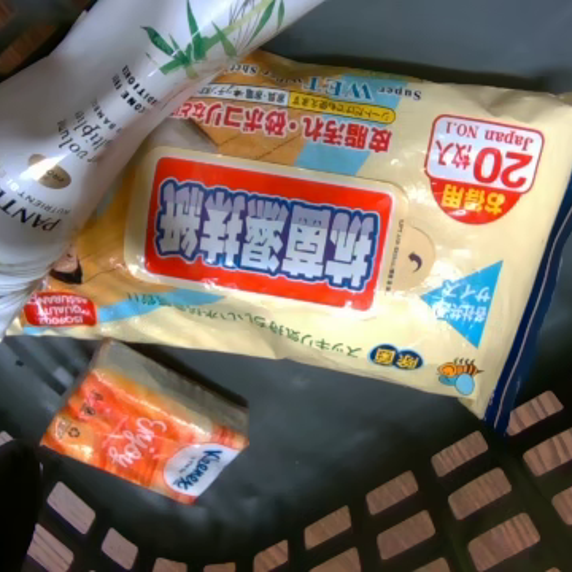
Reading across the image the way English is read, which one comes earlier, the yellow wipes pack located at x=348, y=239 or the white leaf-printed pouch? The white leaf-printed pouch
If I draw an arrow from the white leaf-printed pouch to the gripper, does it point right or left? Right
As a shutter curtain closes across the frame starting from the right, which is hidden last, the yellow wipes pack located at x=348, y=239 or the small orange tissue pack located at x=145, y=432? The small orange tissue pack
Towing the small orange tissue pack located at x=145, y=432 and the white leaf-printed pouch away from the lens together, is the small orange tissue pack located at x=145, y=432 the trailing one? No
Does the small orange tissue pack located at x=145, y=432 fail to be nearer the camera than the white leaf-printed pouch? Yes
